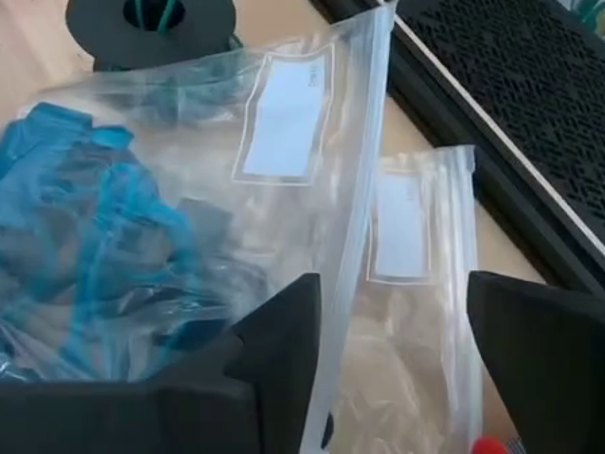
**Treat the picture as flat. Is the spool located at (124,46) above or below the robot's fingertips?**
above

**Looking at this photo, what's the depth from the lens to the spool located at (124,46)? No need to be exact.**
approx. 18 centimetres

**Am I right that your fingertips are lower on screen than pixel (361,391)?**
no

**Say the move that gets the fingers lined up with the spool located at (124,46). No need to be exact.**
left: 10 centimetres / up: 6 centimetres

